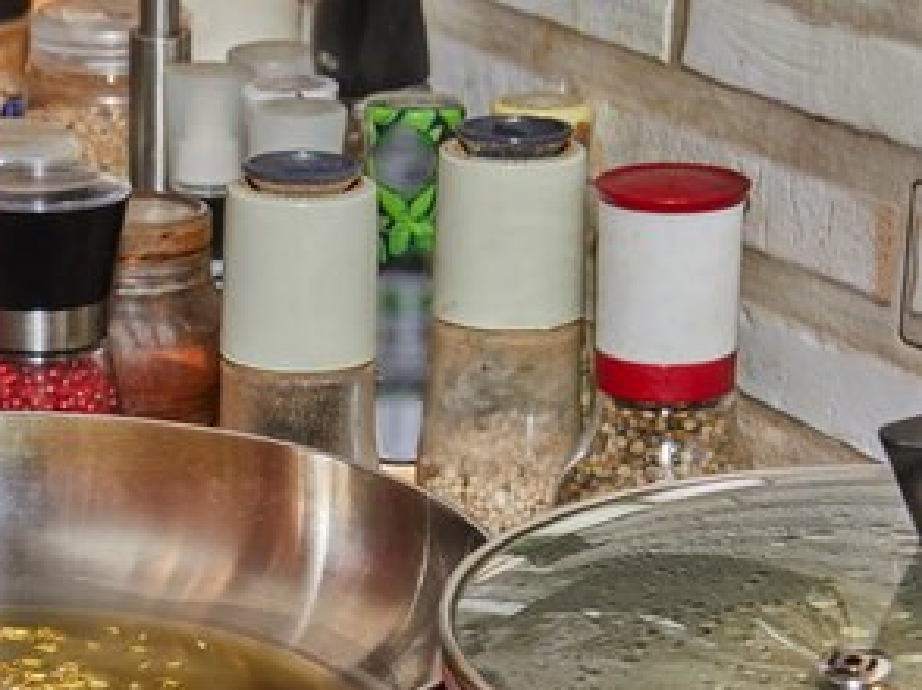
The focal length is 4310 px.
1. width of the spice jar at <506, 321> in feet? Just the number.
0.2
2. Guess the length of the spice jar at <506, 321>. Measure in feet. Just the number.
0.5
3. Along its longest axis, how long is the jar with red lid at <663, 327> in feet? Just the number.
0.4
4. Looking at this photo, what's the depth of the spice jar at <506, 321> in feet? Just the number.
5.5
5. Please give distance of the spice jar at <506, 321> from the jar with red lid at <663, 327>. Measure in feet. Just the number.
0.4
